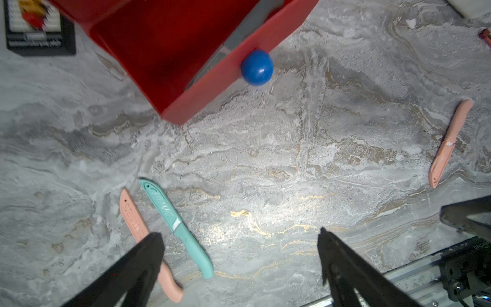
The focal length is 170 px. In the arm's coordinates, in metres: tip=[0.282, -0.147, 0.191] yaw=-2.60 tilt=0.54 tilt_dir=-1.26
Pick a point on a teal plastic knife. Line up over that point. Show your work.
Teal plastic knife: pixel (162, 204)
Spot straight below the gripper: (226, 186)
Error right in the picture ≈ -0.095 m
Error up in the picture ≈ -0.021 m
Picture right, in the arm's axes = (cos(yaw), sin(yaw)) = (cos(-2.60), sin(-2.60)) = (-0.857, -0.516)
Picture up, in the arm's axes = (-sin(yaw), cos(yaw)) = (0.516, -0.857)
Move = error right · picture right + error up · picture up = -0.095 · (-0.857, -0.516) + (-0.021) · (0.516, -0.857) = (0.071, 0.067) m
Goal = tip + move = (0.282, -0.147) + (0.071, 0.067) = (0.353, -0.080) m
Length of the move = √(0.071² + 0.067²) = 0.098 m
Lined up to begin with (within 0.02 m)? 0.098 ≥ 0.02, so no
